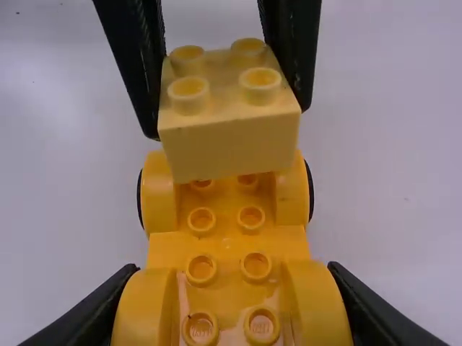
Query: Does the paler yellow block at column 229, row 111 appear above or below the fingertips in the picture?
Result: above
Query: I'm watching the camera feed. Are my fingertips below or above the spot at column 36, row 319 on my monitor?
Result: above
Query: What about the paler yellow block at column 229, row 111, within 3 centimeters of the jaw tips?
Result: no
